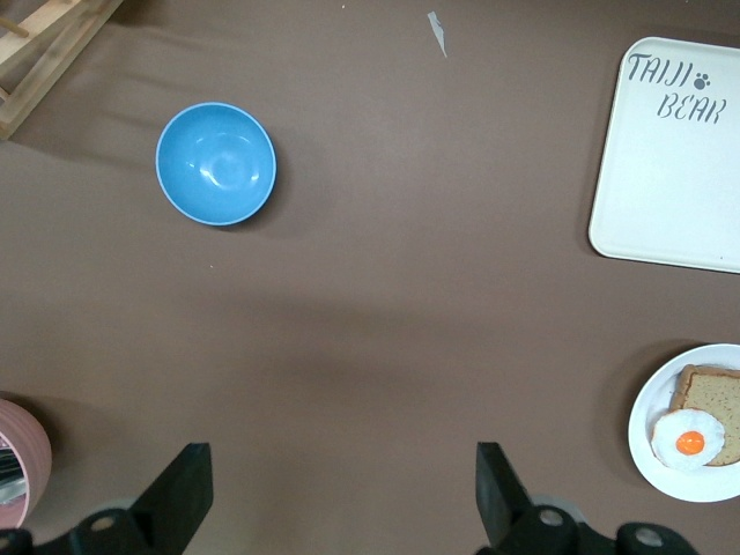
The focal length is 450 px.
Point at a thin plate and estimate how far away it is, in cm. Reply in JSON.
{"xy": [666, 202], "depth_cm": 56.6}
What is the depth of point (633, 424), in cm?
59.0
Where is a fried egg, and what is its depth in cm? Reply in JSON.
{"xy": [687, 439], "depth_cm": 58.7}
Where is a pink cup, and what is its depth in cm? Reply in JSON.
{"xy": [21, 430], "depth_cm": 53.8}
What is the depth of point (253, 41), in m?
0.528
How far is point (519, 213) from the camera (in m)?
0.567
